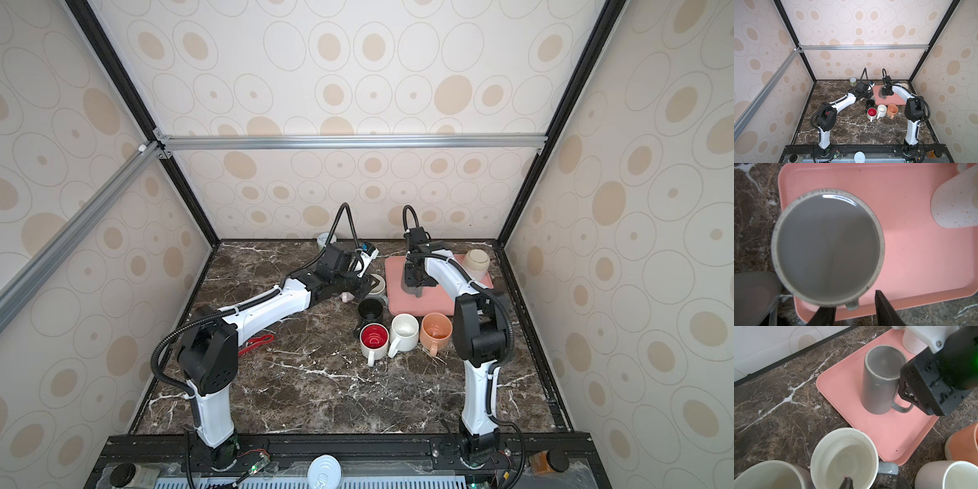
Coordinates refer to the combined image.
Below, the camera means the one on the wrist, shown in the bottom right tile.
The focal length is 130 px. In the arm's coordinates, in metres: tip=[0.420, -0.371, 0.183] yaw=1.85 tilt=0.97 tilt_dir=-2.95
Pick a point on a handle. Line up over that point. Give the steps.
Handle: at (901, 409)
Where the gripper would land: (867, 486)
Error right in the image ≈ 0.080 m
Error up in the image ≈ 0.138 m
Image right, in the arm's axes = (cos(yaw), sin(yaw)) = (cos(1.85), sin(1.85)) = (-0.276, 0.961)
Image up, in the arm's axes = (-sin(yaw), cos(yaw)) = (-0.961, -0.276)
Move = error right · image right + error up · image up = 0.080 · (-0.276, 0.961) + 0.138 · (-0.961, -0.276) = (-0.155, 0.039) m
Goal = tip + move = (0.420, -0.371) + (-0.155, 0.039) = (0.265, -0.332) m
Length of the move = √((-0.155)² + 0.039²) = 0.160 m
Lined up before moving (within 0.02 m)? 0.160 ≥ 0.02, so no
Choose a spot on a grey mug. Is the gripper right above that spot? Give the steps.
Grey mug: at (879, 390)
Where the gripper would land: (867, 486)
Error right in the image ≈ 0.020 m
Error up in the image ≈ 0.135 m
Image right, in the arm's axes = (cos(yaw), sin(yaw)) = (cos(1.85), sin(1.85)) = (-0.276, 0.961)
Image up, in the arm's axes = (-sin(yaw), cos(yaw)) = (-0.961, -0.276)
Move = error right · image right + error up · image up = 0.020 · (-0.276, 0.961) + 0.135 · (-0.961, -0.276) = (-0.135, -0.018) m
Goal = tip + move = (0.420, -0.371) + (-0.135, -0.018) = (0.285, -0.389) m
Length of the move = √((-0.135)² + (-0.018)²) = 0.136 m
Lined up (within 0.02 m)? 0.136 ≥ 0.02, so no
